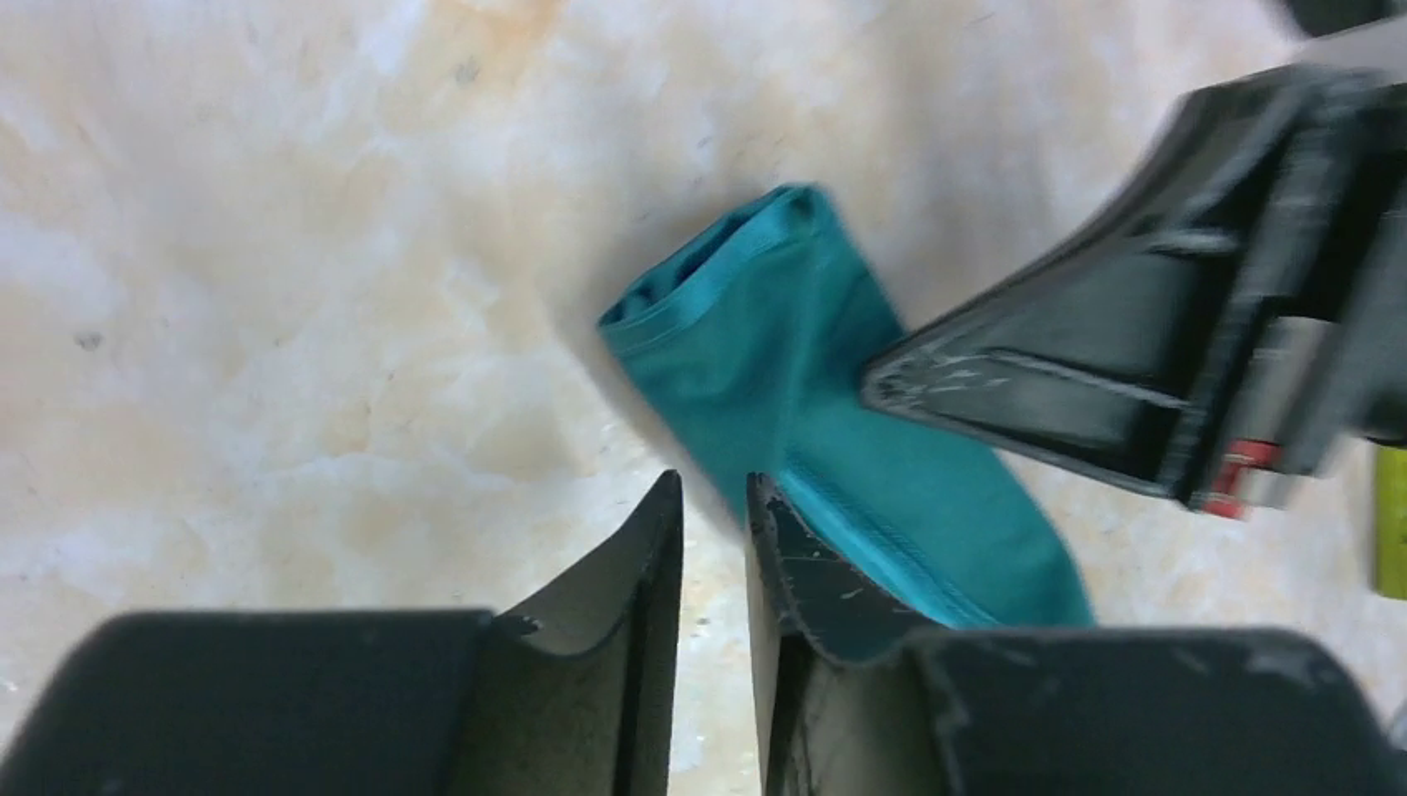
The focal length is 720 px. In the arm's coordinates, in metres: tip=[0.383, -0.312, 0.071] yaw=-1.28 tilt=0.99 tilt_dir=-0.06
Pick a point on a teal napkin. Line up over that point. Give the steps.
Teal napkin: at (745, 330)
Spot straight below the gripper: (620, 474)
Offset right in the image: about 0.023 m
Offset up in the image: about 0.038 m
Image right, in the arm's axes = (cos(yaw), sin(yaw)) = (cos(-1.28), sin(-1.28)) = (0.287, -0.958)
Image up, in the arm's axes = (-sin(yaw), cos(yaw)) = (0.958, 0.287)
Move = offset right * image right + offset up * image up = 0.023 * (0.287, -0.958) + 0.038 * (0.958, 0.287) = (0.043, -0.011) m
Target = tip + move = (0.383, -0.312) + (0.043, -0.011) = (0.426, -0.323) m
Length of the move = sqrt(0.043^2 + (-0.011)^2) = 0.044 m
Lined up before moving (within 0.02 m)? 0.044 >= 0.02, so no
